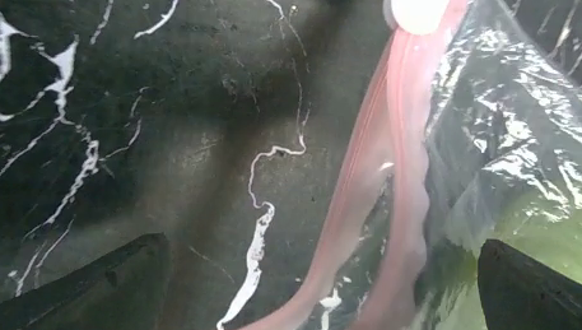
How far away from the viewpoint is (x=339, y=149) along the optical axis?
0.605 ft

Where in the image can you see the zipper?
[410, 173]

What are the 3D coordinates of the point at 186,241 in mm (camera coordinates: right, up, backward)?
(-33, -24, -177)

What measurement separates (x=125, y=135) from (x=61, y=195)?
0.079 ft

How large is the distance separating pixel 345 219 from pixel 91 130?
0.091 metres

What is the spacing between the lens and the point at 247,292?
7.67 inches

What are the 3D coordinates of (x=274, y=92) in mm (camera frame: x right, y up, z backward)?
(-5, 22, -167)

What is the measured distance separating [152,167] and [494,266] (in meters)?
0.098

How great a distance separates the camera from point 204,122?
0.533 ft

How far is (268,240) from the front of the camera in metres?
0.189

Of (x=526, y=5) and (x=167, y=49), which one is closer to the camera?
(x=167, y=49)

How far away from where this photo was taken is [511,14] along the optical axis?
0.617 ft

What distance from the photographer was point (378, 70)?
0.178 metres

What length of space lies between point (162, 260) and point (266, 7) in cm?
7.5

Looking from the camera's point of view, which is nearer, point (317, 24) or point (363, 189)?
point (317, 24)

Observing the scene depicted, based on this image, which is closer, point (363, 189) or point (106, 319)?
point (106, 319)

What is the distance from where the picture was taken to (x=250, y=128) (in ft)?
0.554

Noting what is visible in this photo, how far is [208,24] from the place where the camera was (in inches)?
5.95
